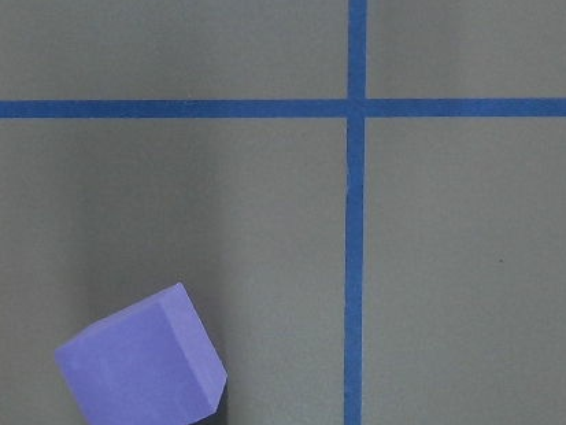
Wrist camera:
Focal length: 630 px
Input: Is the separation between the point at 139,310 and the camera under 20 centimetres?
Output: Nope
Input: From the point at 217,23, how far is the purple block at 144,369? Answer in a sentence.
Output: It comes to 19.1 centimetres.
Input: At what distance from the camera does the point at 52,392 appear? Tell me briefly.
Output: About 36.9 centimetres from the camera.
